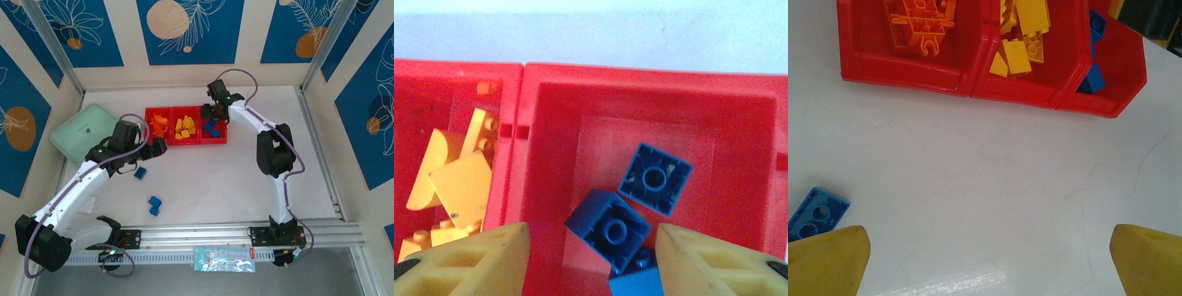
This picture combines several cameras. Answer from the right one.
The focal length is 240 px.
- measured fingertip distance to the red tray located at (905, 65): 7.1 in
